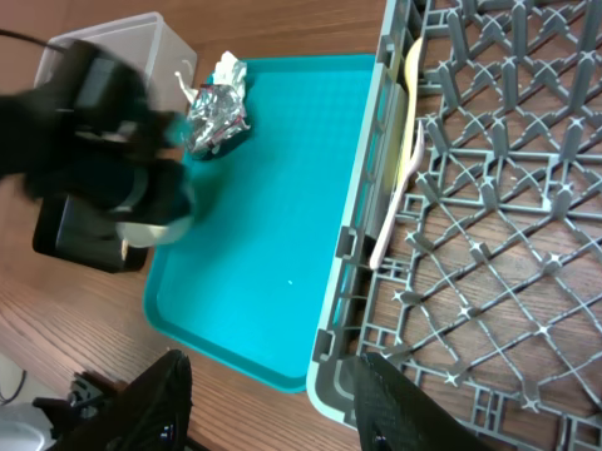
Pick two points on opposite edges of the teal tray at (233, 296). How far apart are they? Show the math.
Actual size ≈ 41.5 cm
Edges: (220, 361), (286, 58)
Apparent size = √((286 − 220)² + (361 − 58)²) = 310 px
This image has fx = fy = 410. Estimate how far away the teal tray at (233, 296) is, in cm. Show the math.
Distance from the camera = focal length × actual size ÷ apparent size = 410 × 41.5 ÷ 310 = 54.9 cm
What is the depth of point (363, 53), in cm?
51.5
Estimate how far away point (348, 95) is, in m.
0.510
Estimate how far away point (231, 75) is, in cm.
55.9
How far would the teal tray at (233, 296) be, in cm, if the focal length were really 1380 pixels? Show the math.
Distance from the camera = focal length × actual size ÷ apparent size = 1380 × 41.5 ÷ 310 = 184.7 cm
